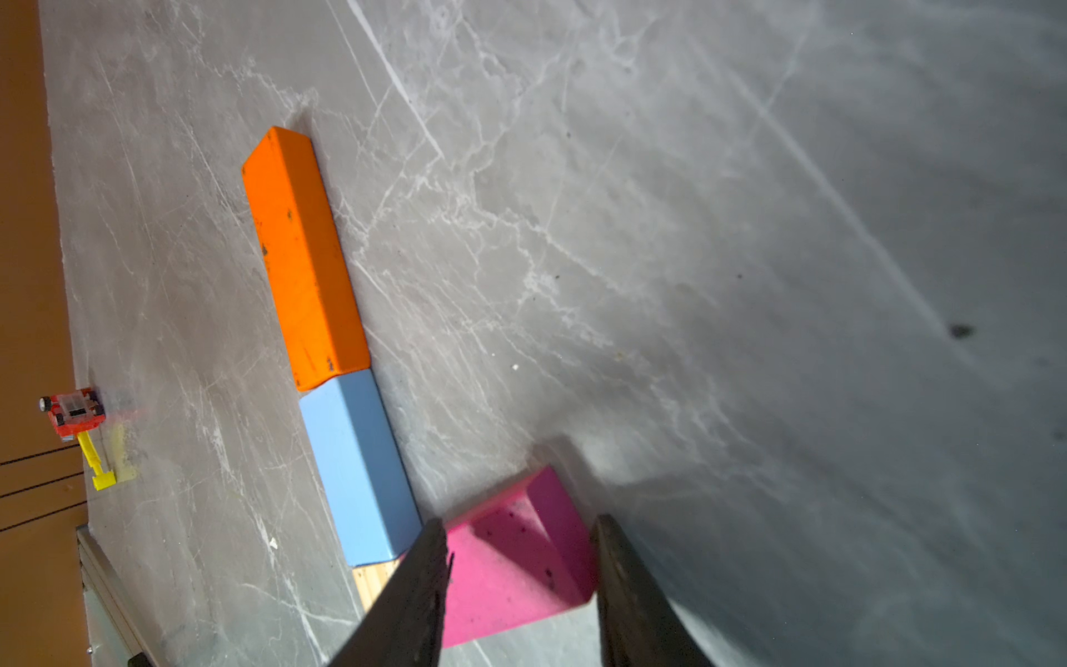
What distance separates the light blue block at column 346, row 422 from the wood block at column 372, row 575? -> Straight-line distance, the light blue block at column 346, row 422 to the wood block at column 372, row 575: 0.050 meters.
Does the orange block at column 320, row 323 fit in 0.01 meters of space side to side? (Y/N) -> N
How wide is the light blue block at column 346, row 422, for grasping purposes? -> A grasp on the light blue block at column 346, row 422 requires a jaw opening of about 0.030 meters.
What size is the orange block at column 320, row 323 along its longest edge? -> Tip to tip, the orange block at column 320, row 323 measures about 0.088 meters.
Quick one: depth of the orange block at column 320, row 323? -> The orange block at column 320, row 323 is at a depth of 0.131 meters.
